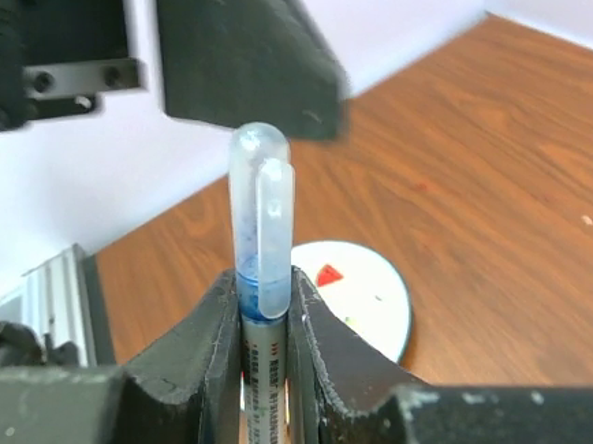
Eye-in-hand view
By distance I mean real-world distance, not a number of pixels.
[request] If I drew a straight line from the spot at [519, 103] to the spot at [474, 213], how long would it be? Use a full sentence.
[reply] distance from the spot at [519, 103] to the spot at [474, 213] is roughly 18.9 cm
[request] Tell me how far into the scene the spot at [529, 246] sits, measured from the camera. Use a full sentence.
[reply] Looking through the camera, the spot at [529, 246] is about 52.8 cm away.
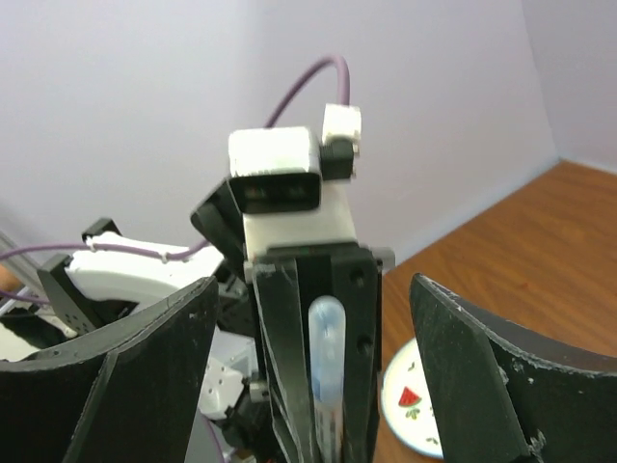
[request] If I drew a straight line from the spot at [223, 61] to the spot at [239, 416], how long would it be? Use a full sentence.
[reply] distance from the spot at [223, 61] to the spot at [239, 416] is roughly 55.9 cm
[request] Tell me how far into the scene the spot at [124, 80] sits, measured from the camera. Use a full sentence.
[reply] Looking through the camera, the spot at [124, 80] is about 61.5 cm away.
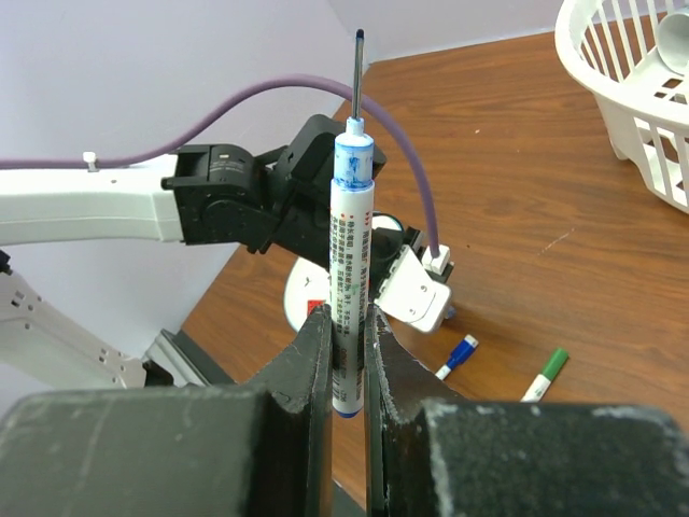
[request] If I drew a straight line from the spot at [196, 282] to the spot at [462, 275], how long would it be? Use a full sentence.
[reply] distance from the spot at [196, 282] to the spot at [462, 275] is roughly 55.8 cm
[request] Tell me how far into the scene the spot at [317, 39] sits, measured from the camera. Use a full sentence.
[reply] Looking through the camera, the spot at [317, 39] is about 88.1 cm away.
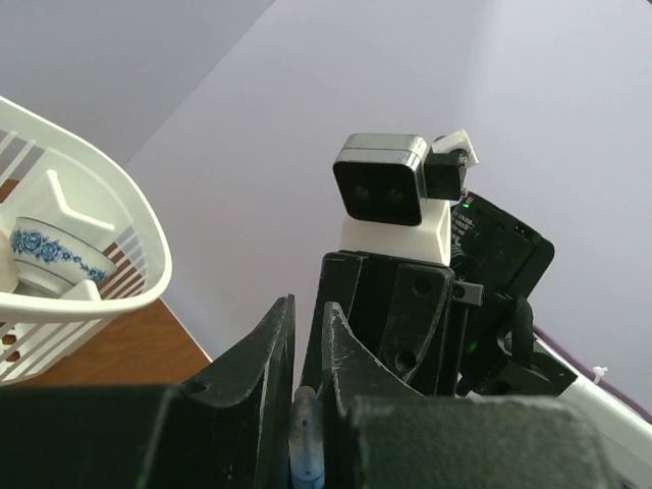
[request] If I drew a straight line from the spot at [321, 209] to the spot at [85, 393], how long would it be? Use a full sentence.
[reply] distance from the spot at [321, 209] to the spot at [85, 393] is roughly 70.5 cm
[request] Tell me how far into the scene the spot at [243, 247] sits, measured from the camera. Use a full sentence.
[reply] Looking through the camera, the spot at [243, 247] is about 76.4 cm away.
